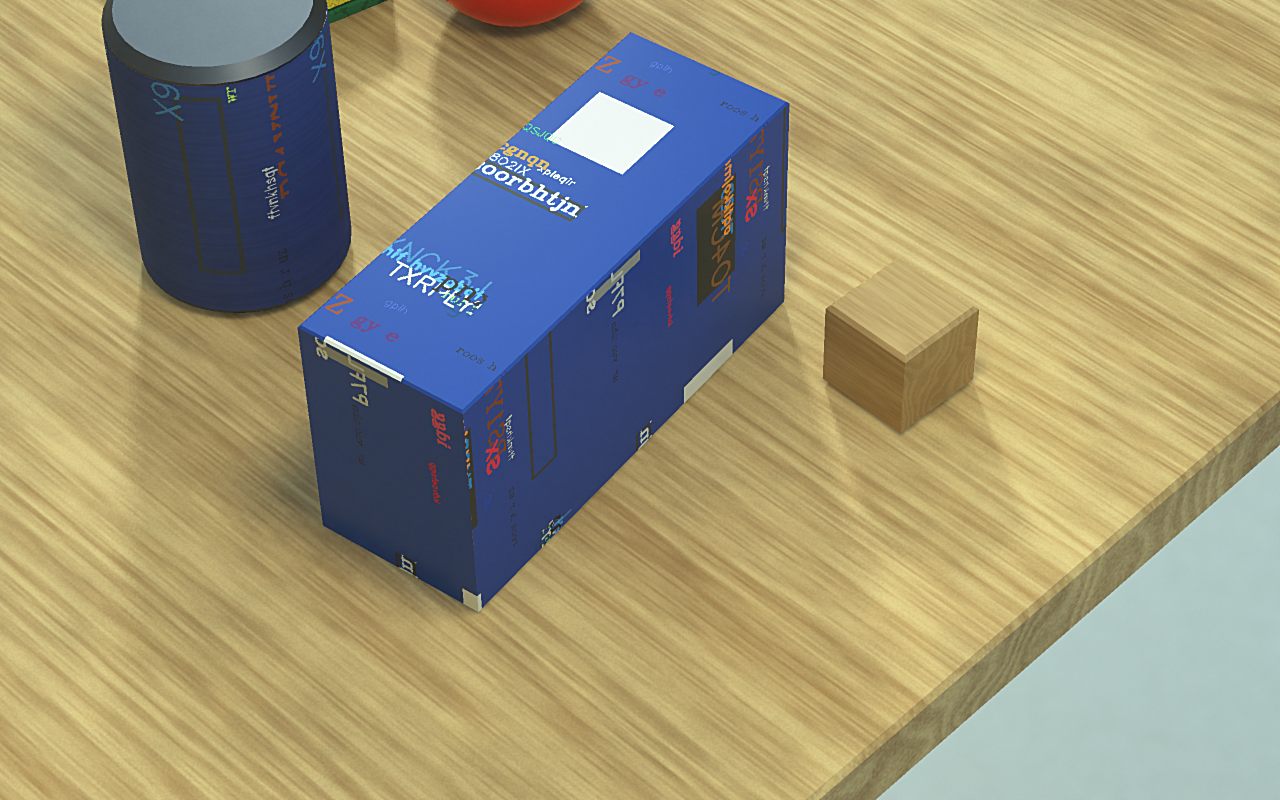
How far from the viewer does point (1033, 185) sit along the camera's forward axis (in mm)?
1125

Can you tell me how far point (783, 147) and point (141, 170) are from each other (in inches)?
8.45

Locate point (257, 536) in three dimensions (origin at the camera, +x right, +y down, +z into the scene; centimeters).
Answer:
(-12.3, 4.4, 101.2)

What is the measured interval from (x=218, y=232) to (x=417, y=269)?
114 millimetres

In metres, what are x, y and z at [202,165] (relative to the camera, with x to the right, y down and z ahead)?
(-0.144, -0.077, 1.031)

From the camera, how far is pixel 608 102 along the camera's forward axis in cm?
102.0

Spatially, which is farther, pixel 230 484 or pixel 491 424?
pixel 230 484

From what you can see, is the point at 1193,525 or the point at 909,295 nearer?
the point at 909,295

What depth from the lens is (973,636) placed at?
0.979 meters

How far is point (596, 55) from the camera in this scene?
118.0 centimetres

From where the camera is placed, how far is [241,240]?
105.5 cm

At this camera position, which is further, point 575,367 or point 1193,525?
point 1193,525

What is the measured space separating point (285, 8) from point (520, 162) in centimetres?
9.7

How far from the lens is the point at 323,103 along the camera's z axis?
41.04 inches

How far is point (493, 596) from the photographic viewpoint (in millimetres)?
992

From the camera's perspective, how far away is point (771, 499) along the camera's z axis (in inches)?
40.17

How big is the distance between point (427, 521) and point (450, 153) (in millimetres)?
212
